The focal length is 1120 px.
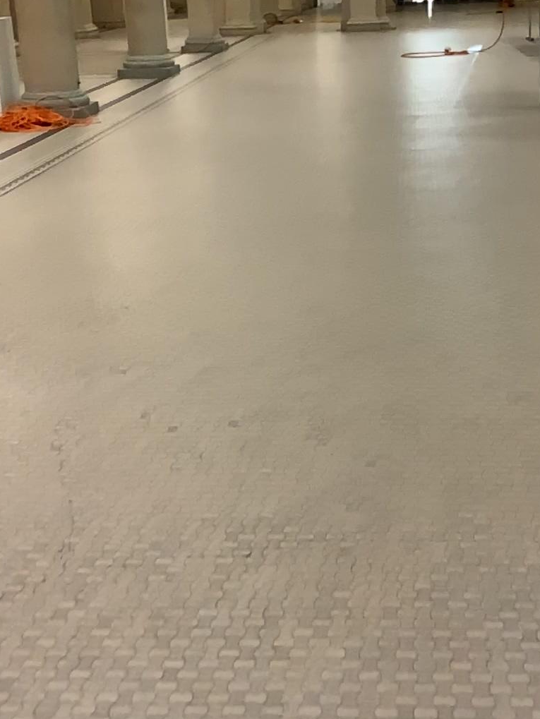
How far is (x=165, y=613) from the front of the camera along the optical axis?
9.04ft

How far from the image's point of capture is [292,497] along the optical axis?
3274 mm

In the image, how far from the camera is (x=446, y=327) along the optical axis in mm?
4536

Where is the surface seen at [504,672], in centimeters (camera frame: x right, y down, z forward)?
(50, 66, 245)

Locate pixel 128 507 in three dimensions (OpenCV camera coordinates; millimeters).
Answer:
(-399, 416, 3273)

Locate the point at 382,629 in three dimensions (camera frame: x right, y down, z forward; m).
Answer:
(0.26, 0.61, 2.63)

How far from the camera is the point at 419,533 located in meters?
3.02

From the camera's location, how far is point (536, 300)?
4.75 metres

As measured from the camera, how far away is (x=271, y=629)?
8.74 feet

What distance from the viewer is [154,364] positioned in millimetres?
4339

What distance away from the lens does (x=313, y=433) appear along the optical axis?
3674 millimetres

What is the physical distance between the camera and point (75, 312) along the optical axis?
498 centimetres
